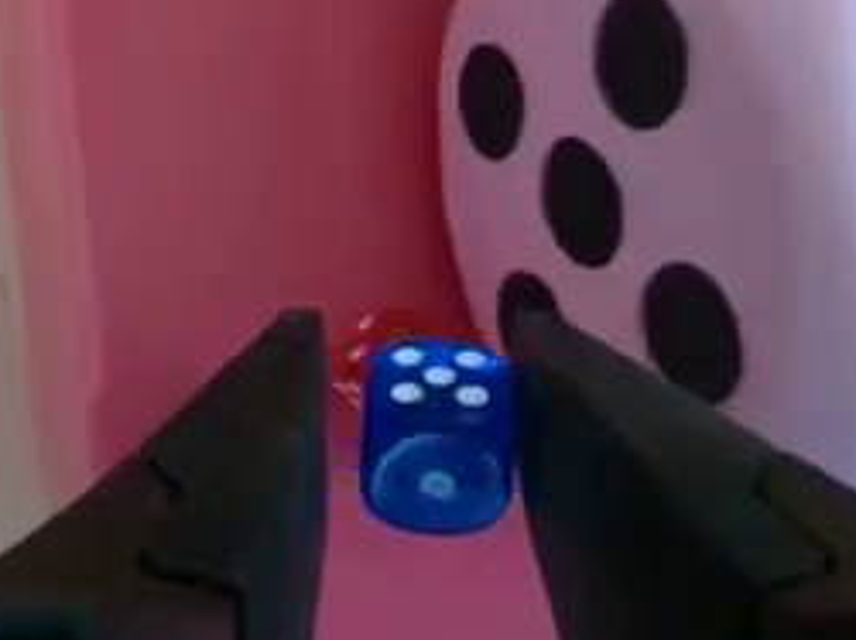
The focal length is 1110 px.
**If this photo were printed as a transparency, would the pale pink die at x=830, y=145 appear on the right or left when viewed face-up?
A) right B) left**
A

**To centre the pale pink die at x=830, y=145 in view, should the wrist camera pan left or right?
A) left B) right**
B

